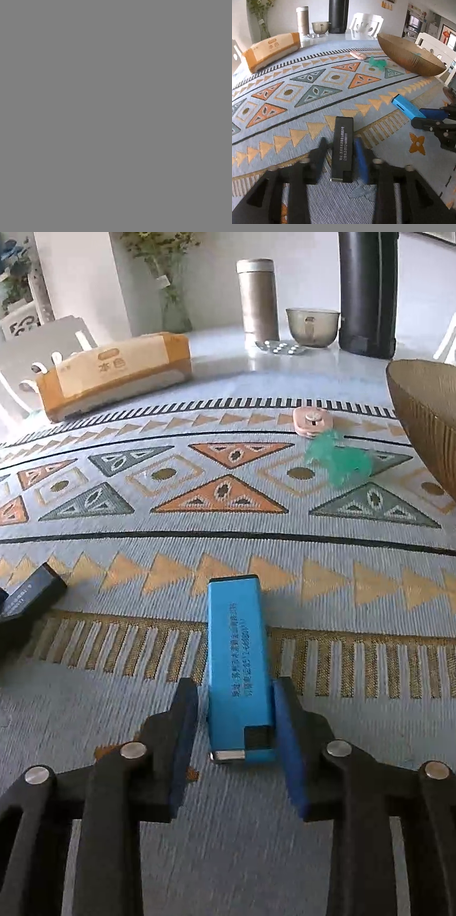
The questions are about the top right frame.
<question>Give the depth of the tissue pack at pixel (x=271, y=49) relative to the camera. Report lengths in millimeters. Reply in plain English.</question>
<answer>Somewhere near 231 mm.</answer>
<question>teleop here, will the black rectangular box at pixel (x=343, y=128) fit between the pads at 10 mm open?</question>
<answer>No.</answer>
<question>Using depth, how far is the patterned mat at pixel (x=306, y=93) from the tissue pack at pixel (x=271, y=49)? Report lengths in millimeters. Reply in plain English.</question>
<answer>About 215 mm.</answer>
